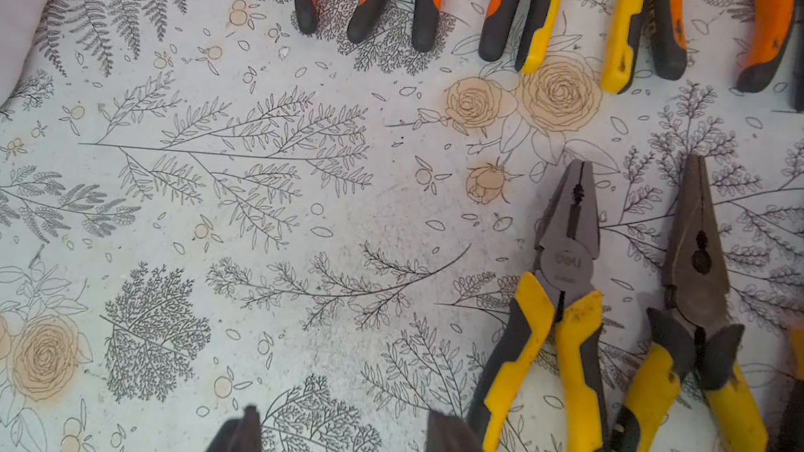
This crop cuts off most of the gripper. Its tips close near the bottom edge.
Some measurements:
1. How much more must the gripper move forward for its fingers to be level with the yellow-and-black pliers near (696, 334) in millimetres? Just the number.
84
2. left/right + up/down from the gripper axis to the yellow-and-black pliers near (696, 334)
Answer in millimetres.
right 146 / down 49
